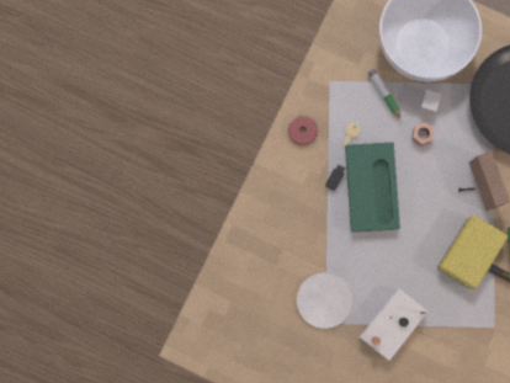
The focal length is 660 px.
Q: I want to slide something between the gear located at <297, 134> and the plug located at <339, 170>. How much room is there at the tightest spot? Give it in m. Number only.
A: 0.06
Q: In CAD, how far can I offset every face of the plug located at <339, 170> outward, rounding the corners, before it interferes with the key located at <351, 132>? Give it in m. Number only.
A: 0.03
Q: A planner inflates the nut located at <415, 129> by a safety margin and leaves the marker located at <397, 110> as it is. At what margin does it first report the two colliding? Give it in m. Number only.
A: 0.02
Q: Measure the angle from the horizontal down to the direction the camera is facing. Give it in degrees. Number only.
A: 80
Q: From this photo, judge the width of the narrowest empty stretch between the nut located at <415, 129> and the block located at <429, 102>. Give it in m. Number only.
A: 0.02
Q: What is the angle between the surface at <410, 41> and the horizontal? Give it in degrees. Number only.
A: 0
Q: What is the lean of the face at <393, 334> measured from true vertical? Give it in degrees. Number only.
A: 90
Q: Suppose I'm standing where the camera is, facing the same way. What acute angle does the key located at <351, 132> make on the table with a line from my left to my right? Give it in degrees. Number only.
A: 59
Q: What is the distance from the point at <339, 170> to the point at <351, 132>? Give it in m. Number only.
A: 0.07
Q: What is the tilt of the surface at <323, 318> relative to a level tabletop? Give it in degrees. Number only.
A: 0
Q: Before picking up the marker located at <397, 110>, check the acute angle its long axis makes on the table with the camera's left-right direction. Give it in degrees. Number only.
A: 60
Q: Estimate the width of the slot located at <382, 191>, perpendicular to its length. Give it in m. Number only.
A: 0.03
